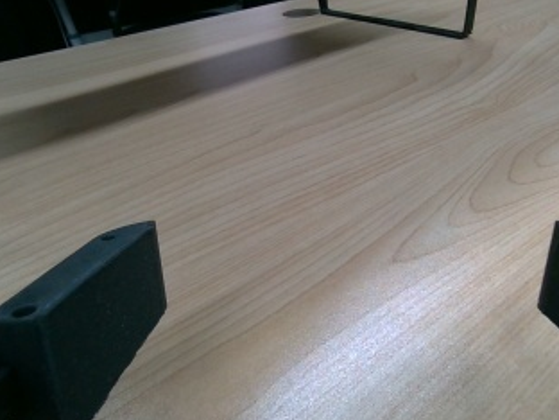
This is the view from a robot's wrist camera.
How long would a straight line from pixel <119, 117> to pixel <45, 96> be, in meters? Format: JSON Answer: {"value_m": 0.136}
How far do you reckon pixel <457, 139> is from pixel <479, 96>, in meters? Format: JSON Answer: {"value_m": 0.088}
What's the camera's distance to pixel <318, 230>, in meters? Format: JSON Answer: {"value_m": 0.233}
